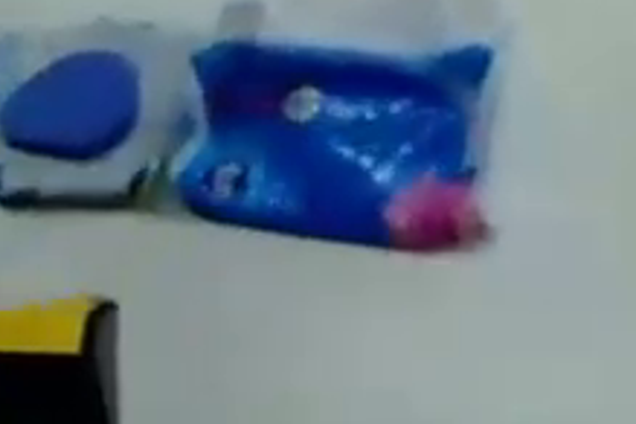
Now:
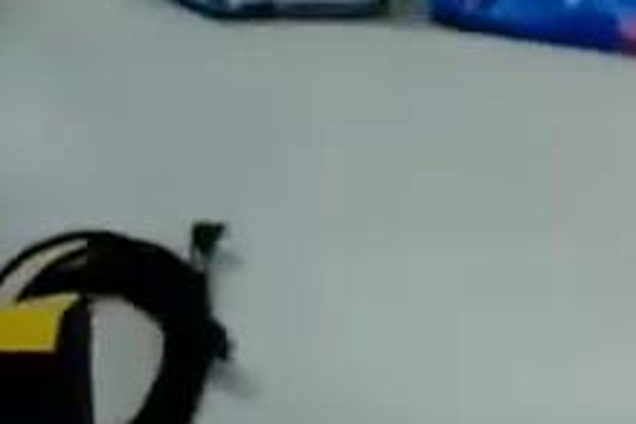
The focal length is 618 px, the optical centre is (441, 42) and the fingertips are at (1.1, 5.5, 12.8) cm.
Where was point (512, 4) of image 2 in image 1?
[268, 188]
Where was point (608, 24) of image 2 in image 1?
[373, 214]
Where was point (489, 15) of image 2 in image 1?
[243, 205]
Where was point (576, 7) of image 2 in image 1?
[335, 191]
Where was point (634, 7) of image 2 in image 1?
[404, 186]
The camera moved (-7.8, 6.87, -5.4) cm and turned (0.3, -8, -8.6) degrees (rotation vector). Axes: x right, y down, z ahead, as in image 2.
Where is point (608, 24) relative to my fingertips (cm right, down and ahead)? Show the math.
In image 1: (373, 214)
Lens distortion: small
Corrected for the turn = (373, 214) rotated by (-0.3, 8, 8.6) degrees = (434, 210)
Parallax in y = 210 - 24 = 186 px
Pixels from centre = 210 - 42 = 168 px
Depth = (focal length × move down - pixels from centre × move ahead) / parallax = (618 × 6.87 - 168 × (-5.4)) / 186 = (4245.66 - (-907.2)) / 186 = 5152.86 / 186 = 27.7 cm
Right of the camera ≈ 7.7 cm
Down from the camera ≈ -0.8 cm
Offset = (right, down, depth) - fingertips = (7.7, -0.8, 27.7) - (1.1, 5.5, 12.8) = (6.6, -6.3, 14.9) cm
Between the fingers? no
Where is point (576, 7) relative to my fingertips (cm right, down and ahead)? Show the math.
In image 1: (335, 191)
Lens distortion: small
Corrected for the turn = (335, 191) rotated by (-0.3, 8, 8.6) degrees = (401, 181)
Parallax in x = 401 - 576 = -175 px
Pixels from centre = 401 - 441 = -40 px
Depth = (focal length × move right - pixels from centre × move ahead) / parallax = (618 × (-7.8) - (-40) × (-5.4)) / (-175) = (-4820.4 - 216) / (-175) = -5036.4 / (-175) = 28.8 cm
Right of the camera = (x - centre x) × depth / focal length = (576 - 441) × 28.8 / 618 = 6.3 cm
Down from the camera = (y - centre y) × depth / focal length = (7 - 42) × 28.8 / 618 = -1.6 cm
Offset = (right, down, depth) - fingertips = (6.3, -1.6, 28.8) - (1.1, 5.5, 12.8) = (5.2, -7.1, 16.0) cm
Between the fingers? no
